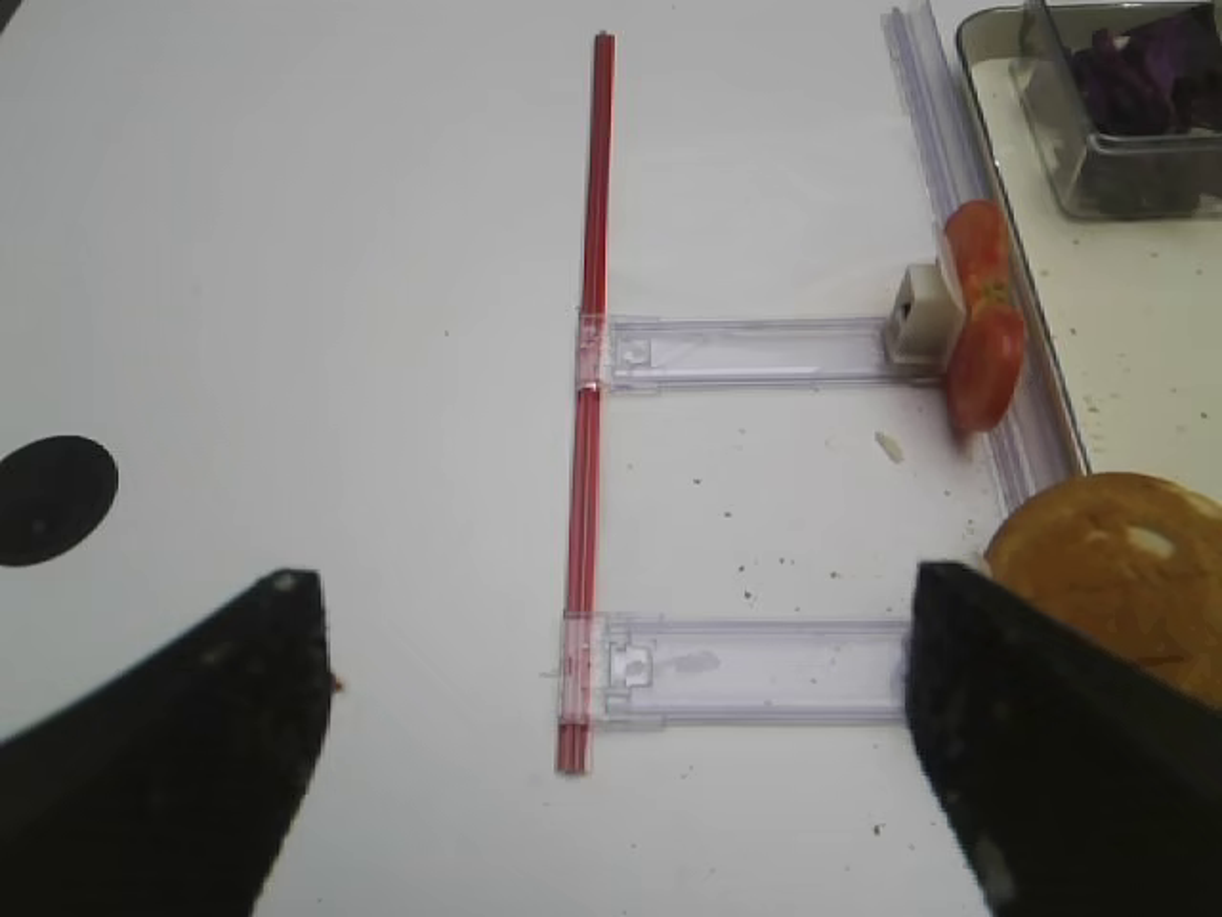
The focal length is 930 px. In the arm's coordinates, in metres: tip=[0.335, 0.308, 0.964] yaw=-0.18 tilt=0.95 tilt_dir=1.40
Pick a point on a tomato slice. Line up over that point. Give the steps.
Tomato slice: pixel (984, 344)
Where the gripper would land: (626, 868)
Offset right in the picture ≈ 0.135 m
Offset up in the picture ≈ 0.165 m
Picture right, in the arm's axes = (cos(yaw), sin(yaw)) = (cos(-0.18), sin(-0.18)) = (0.984, -0.179)
Picture up, in the arm's axes = (-sin(yaw), cos(yaw)) = (0.179, 0.984)
Move = offset right × picture right + offset up × picture up = 0.135 × (0.984, -0.179) + 0.165 × (0.179, 0.984) = (0.162, 0.138) m
Target = tip + move = (0.335, 0.308) + (0.162, 0.138) = (0.497, 0.446) m
Distance to move = √(0.162² + 0.138²) = 0.213 m
Lined up before moving (within 0.02 m)? 0.213 ≥ 0.02, so no
